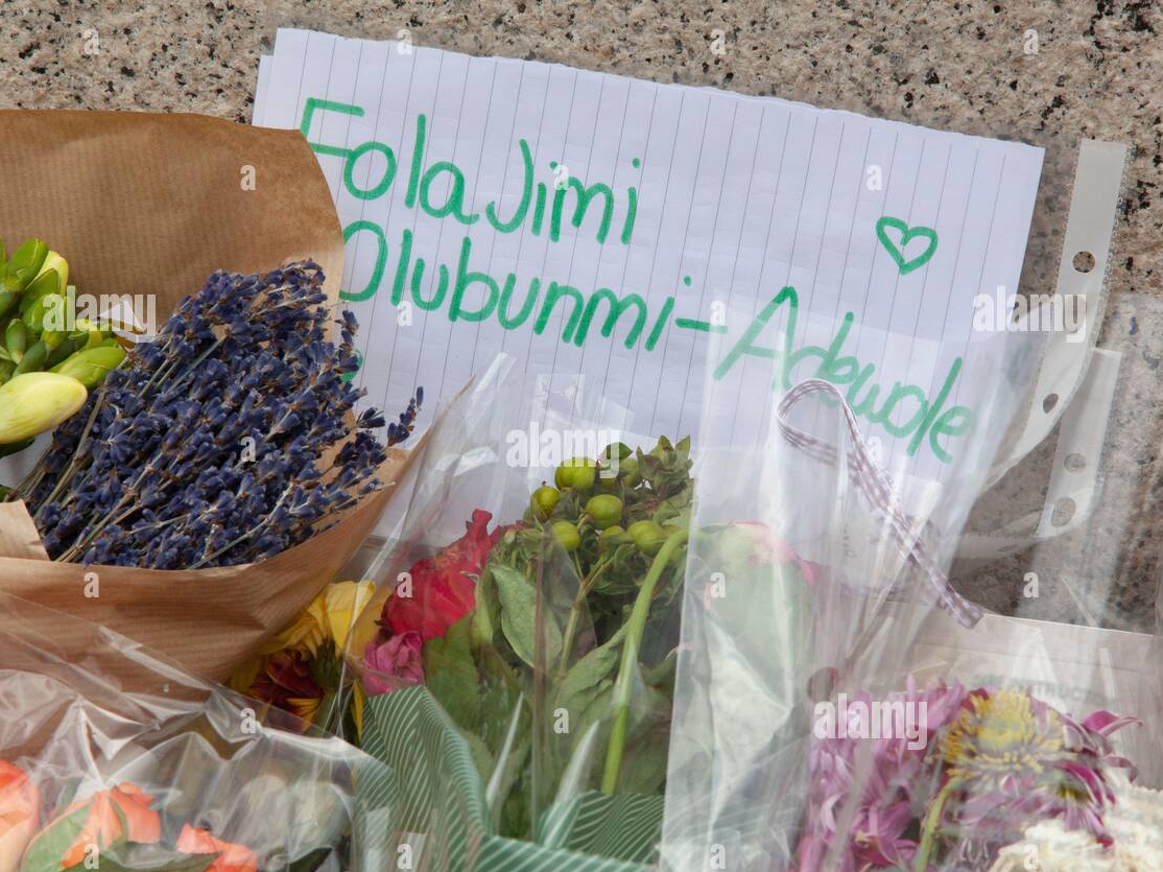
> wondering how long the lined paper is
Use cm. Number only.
32.4
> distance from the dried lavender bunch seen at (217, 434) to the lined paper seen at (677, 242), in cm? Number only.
21.3
